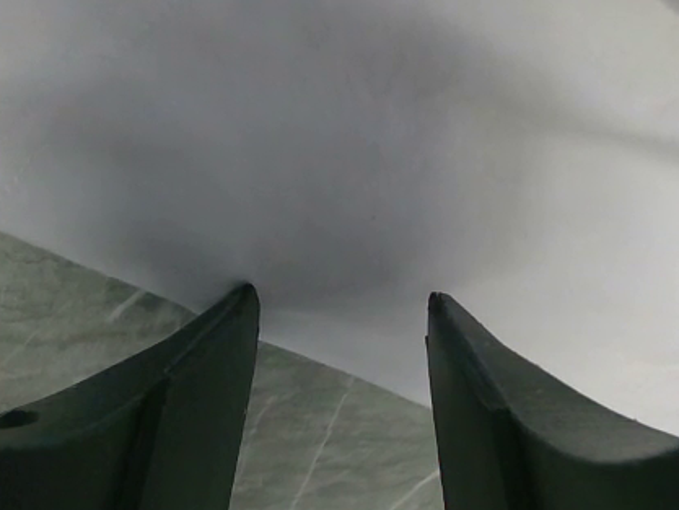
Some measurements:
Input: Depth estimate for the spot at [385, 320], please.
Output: 0.170 meters
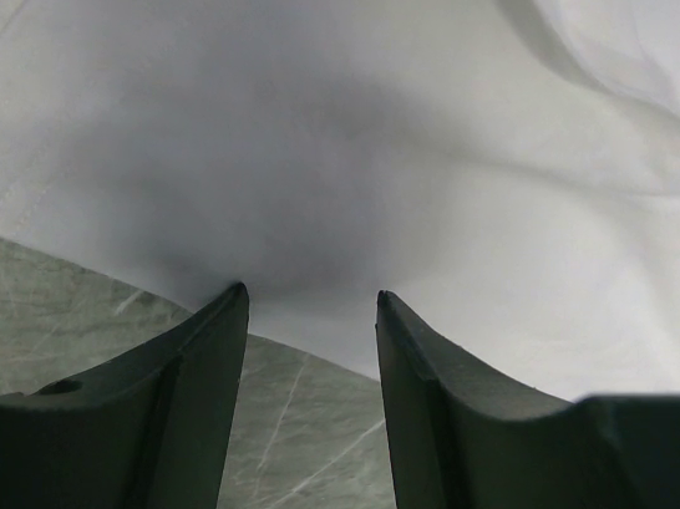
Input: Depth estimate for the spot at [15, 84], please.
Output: 0.099 meters
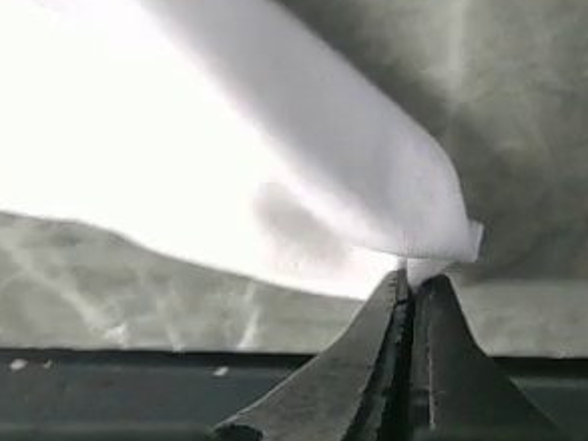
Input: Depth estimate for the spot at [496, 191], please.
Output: 0.131 meters
